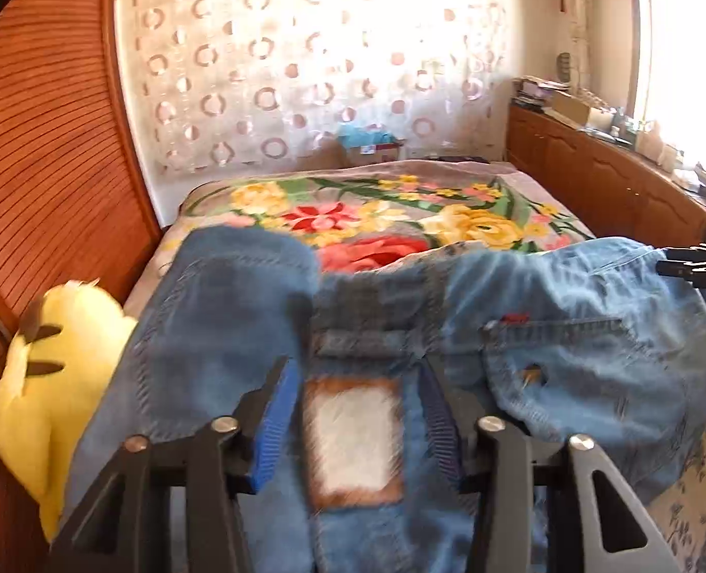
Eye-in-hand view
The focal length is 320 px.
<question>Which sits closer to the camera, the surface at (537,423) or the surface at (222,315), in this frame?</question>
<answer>Closer: the surface at (537,423)</answer>
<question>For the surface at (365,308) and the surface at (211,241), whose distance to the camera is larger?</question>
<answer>The surface at (211,241) sits farther back.</answer>
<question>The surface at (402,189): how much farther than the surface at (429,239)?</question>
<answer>Looks like 24.1 centimeters.</answer>
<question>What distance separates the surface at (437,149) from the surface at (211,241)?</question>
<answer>Best guess: 194.1 centimeters.</answer>
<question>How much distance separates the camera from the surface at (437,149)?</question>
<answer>About 185.1 centimeters.</answer>
